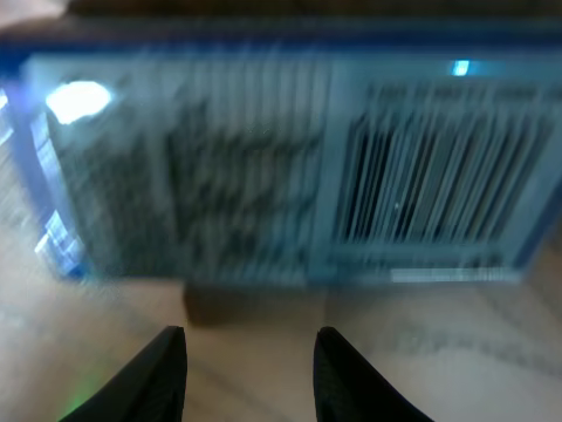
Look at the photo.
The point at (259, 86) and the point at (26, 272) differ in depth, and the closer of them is the point at (259, 86).
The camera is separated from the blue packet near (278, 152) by 2 inches.
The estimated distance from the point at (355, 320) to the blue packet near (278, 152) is 3 inches.
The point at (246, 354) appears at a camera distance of 4 inches.
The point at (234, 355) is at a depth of 4 inches.
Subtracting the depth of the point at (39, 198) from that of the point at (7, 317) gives 2 inches.
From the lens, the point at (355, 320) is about 4 inches away.
